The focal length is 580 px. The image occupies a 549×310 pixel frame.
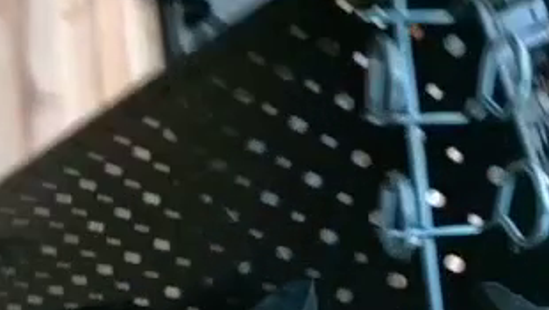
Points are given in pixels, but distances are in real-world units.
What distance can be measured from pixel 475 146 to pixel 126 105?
0.18 m

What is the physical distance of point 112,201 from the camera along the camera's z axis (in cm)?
31.4

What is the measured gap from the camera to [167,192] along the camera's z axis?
28.7 centimetres

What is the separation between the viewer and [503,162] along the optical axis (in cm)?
19.3

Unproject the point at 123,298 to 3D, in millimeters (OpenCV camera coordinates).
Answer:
(-80, 77, 309)

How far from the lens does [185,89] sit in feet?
0.92

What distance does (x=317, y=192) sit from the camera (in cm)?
23.5

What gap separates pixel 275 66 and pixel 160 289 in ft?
0.42

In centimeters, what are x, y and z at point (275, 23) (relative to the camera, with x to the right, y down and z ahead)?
(0.1, -5.5, 24.8)

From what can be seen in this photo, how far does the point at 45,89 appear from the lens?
58.8cm

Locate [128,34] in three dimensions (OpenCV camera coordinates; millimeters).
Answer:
(-169, -141, 712)

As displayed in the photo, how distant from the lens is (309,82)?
0.24 metres

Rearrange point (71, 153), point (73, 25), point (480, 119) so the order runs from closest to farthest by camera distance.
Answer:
point (480, 119), point (71, 153), point (73, 25)

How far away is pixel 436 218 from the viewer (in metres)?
0.20

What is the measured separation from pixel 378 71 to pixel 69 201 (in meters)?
0.20

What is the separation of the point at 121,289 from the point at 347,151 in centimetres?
15.6

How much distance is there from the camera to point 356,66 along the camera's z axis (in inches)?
8.87

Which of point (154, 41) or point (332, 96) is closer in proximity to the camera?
point (332, 96)

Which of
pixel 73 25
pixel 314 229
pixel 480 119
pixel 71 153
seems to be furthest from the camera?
pixel 73 25

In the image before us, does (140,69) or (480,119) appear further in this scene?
(140,69)

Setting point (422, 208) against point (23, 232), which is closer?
point (422, 208)

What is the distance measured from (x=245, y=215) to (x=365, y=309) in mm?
71

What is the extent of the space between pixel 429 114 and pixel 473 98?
0.02 m
